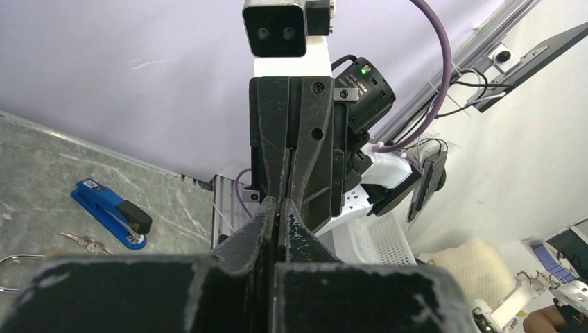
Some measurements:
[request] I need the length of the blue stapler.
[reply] 5.8 inches
